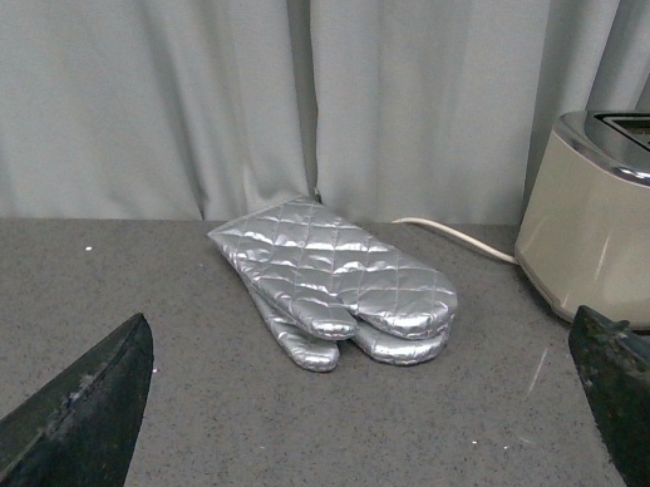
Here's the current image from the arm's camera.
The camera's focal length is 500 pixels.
Which way is the toaster, left or right of the gripper jaws?
right

Along the direction of approach, how far does the toaster lie ahead of the tips? Round it.
30cm

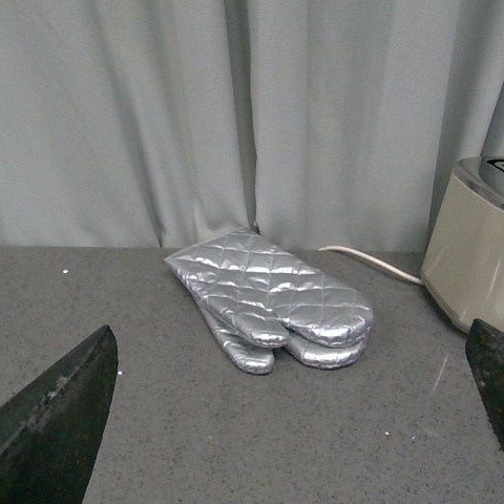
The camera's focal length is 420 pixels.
Which way is the toaster, left or right of the gripper jaws?
right

Along the direction of approach, how far does the toaster lie ahead of the tips? Round it.
30cm

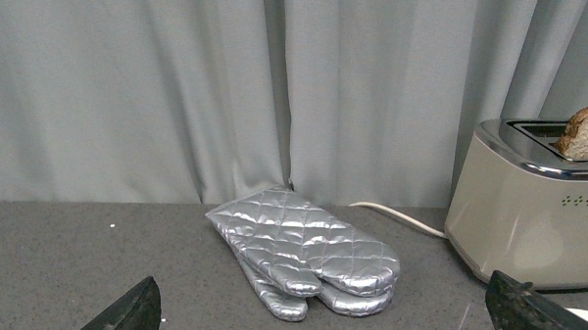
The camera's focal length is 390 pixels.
Which way is the toaster, left or right of the gripper jaws?
right

Along the direction of approach, how far does the toaster lie ahead of the tips? Round it.
30cm

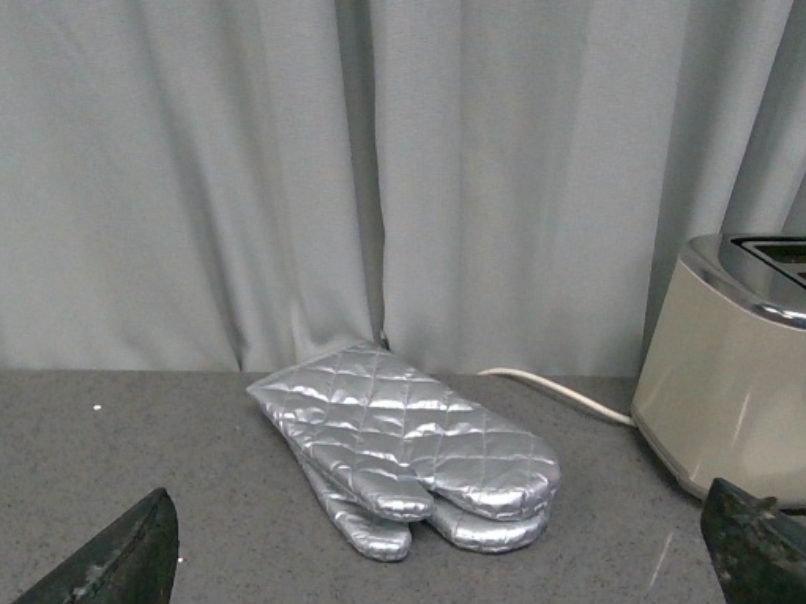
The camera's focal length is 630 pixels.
Which way is the toaster, left or right of the gripper jaws?
right

Along the direction of approach, how far does the toaster lie ahead of the tips? Round it.
30cm

